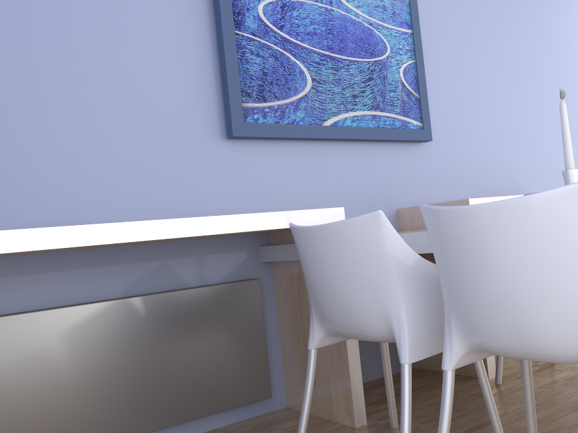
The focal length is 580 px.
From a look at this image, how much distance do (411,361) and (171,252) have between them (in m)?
1.12

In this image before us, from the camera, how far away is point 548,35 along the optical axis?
4093mm

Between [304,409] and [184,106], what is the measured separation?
4.26ft

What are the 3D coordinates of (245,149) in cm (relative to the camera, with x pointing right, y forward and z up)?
(-19, 257, 30)

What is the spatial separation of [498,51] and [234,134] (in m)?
2.14

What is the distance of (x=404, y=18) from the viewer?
3141mm

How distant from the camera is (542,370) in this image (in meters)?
2.73

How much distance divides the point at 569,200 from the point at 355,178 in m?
1.81

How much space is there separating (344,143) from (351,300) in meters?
1.36

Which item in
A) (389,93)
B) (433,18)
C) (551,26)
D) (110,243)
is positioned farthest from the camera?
(551,26)

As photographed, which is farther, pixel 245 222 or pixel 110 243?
pixel 245 222

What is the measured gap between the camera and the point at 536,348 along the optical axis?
126 cm

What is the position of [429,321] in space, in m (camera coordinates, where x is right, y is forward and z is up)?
(0.40, 1.65, -0.30)

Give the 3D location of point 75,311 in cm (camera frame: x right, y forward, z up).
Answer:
(-74, 202, -33)

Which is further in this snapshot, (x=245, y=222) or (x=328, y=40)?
(x=328, y=40)

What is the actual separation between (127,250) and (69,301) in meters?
0.28

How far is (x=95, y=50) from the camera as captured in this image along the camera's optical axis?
87.7 inches

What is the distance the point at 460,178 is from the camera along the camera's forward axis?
11.1 feet

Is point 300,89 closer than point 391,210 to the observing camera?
Yes

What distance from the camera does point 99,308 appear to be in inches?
81.3

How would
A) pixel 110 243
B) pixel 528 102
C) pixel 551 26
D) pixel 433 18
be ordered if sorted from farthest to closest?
pixel 551 26 > pixel 528 102 > pixel 433 18 > pixel 110 243

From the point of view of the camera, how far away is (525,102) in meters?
3.86

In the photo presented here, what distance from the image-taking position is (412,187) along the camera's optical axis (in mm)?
3161
